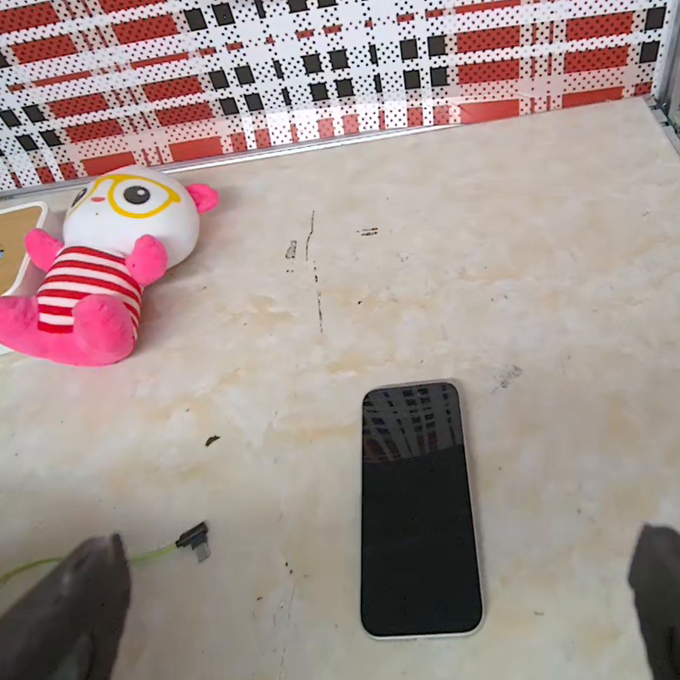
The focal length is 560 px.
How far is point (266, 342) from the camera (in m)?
0.468
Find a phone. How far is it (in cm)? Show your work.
Position in the image: (419, 537)
Edge pixels: (361, 513), (471, 507)
Size in pixels = sqrt((471 - 361)^2 + (513 - 507)^2) = 110 px
Actual size ≈ 7.0 cm
Distance from the camera = focal length * actual size / size in pixels = 560 * 7.0 / 110 = 35.6 cm
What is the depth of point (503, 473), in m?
0.368
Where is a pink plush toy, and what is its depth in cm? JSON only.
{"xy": [129, 231], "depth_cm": 47.8}
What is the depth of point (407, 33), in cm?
60.6
